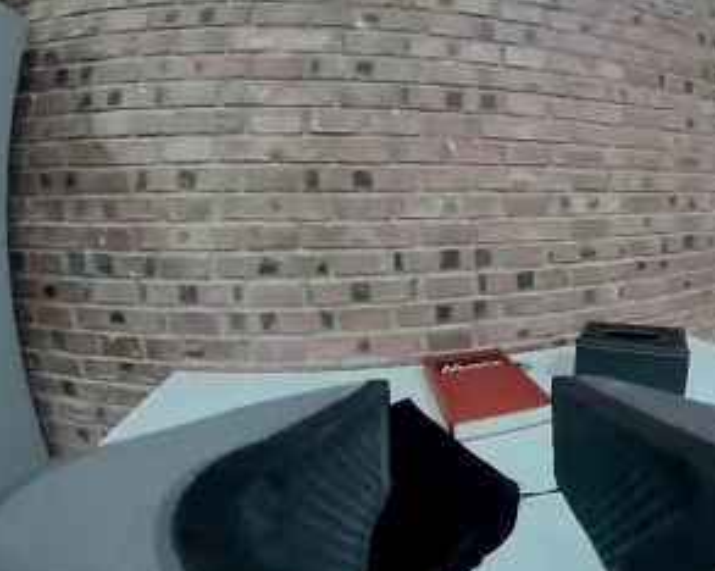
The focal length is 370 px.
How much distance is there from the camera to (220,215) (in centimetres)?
75.9

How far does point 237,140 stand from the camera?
0.72 meters

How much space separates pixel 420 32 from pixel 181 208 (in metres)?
0.62

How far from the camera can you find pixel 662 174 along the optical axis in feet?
2.35

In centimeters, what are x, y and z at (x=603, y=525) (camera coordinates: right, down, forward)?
(4.9, 5.6, 6.5)

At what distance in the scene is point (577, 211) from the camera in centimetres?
74.4

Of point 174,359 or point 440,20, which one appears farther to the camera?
point 174,359

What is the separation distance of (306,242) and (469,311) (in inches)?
14.97

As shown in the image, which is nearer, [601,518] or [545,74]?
[601,518]

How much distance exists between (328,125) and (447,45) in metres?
0.32

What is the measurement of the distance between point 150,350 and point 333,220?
0.50m

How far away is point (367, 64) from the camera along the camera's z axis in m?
0.68

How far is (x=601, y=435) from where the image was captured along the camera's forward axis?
0.220 feet

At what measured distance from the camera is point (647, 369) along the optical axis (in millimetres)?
509

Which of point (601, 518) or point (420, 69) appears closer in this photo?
point (601, 518)

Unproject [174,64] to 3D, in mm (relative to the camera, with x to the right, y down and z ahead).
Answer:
(-413, -436, 691)

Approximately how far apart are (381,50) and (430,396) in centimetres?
70.2

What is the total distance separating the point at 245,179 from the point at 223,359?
382 mm

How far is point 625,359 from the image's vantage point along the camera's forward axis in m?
0.54

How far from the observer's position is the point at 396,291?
78.9 cm

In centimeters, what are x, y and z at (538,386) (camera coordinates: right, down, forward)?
(29.5, 18.5, 58.0)

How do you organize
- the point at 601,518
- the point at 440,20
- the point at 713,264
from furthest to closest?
the point at 713,264 → the point at 440,20 → the point at 601,518

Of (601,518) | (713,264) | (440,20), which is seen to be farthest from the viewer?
(713,264)
